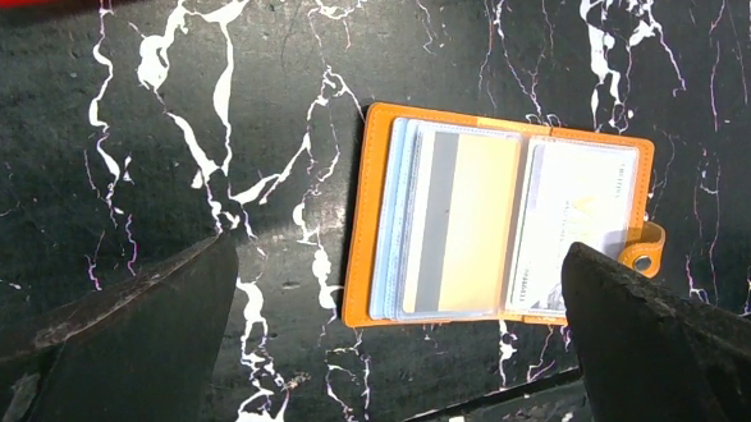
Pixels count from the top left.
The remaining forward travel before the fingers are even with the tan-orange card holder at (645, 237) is 85 millimetres.
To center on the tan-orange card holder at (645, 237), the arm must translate right.
